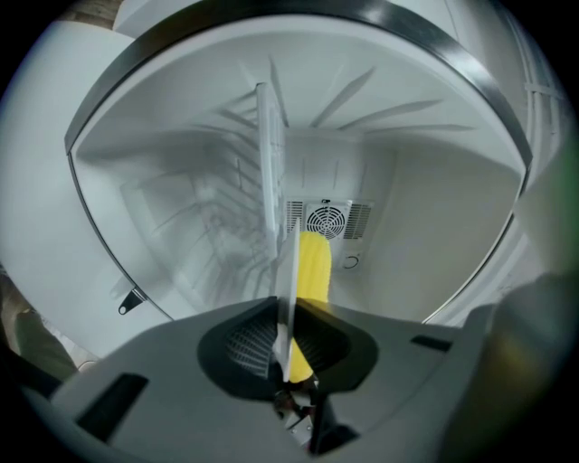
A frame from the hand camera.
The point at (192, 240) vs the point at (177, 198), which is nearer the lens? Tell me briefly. The closer one is the point at (177, 198).
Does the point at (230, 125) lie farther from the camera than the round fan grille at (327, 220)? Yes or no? no
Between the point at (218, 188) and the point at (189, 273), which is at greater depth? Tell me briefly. The farther one is the point at (218, 188).
